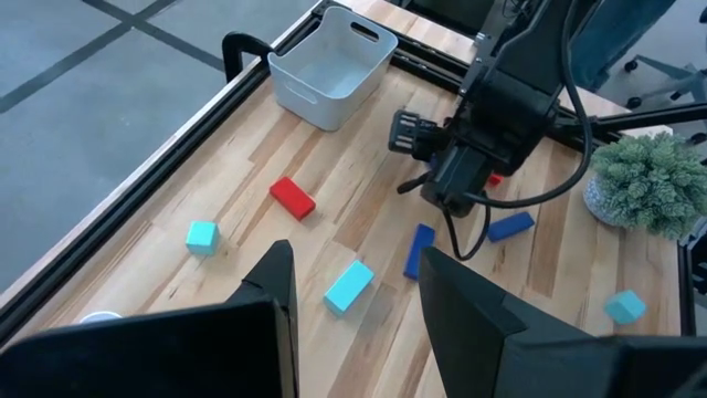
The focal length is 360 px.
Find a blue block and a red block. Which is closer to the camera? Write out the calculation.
Blue block: at (355, 280), depth ≈ 42.2 cm
Red block: at (285, 191), depth ≈ 48.4 cm
Comparison: 42.2 < 48.4
Closer to the camera: blue block
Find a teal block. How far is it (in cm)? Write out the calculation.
Pixel: (624, 307)
Opposite edges: (614, 319), (636, 296)
Span in the image = sqrt((636 - 614)^2 + (319 - 296)^2) = 32 px
Actual span ≈ 4.1 cm
Depth = focal length * actual span / span in the image = 360 * 4.1 / 32 = 46.1 cm
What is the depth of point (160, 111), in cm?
157.0
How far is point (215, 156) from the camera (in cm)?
50.8
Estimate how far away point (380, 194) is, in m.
0.523
